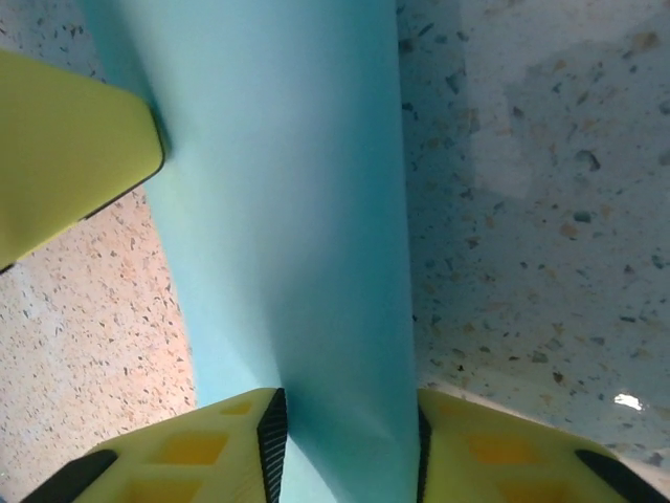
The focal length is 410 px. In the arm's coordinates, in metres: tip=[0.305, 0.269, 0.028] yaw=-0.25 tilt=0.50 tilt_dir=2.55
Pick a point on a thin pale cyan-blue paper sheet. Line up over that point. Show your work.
Thin pale cyan-blue paper sheet: pixel (277, 191)
Going straight down, the gripper lands at: (353, 394)
Offset right in the image ~ -0.022 m
Offset up in the image ~ 0.046 m
Image right, in the arm's axes = (cos(yaw), sin(yaw)) = (cos(-0.25), sin(-0.25)) = (0.969, -0.247)
Image up, in the arm's axes = (-sin(yaw), cos(yaw)) = (0.247, 0.969)
Move = offset right * image right + offset up * image up = -0.022 * (0.969, -0.247) + 0.046 * (0.247, 0.969) = (-0.010, 0.050) m
Goal = tip + move = (0.305, 0.269) + (-0.010, 0.050) = (0.295, 0.319) m
Distance to move = sqrt((-0.010)**2 + 0.050**2) = 0.051 m
Already lined up (within 0.02 m)? 0.051 >= 0.02, so no
